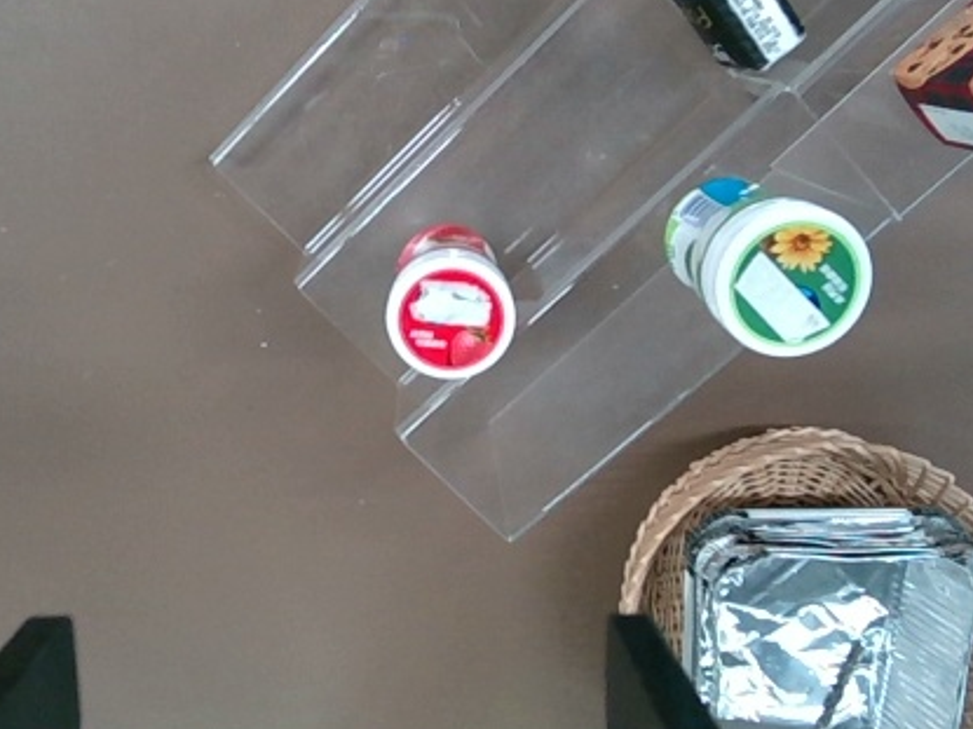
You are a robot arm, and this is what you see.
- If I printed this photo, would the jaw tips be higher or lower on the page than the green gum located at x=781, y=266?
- lower
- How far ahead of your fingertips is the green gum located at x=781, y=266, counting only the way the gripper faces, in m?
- 0.162 m
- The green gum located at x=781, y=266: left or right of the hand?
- right
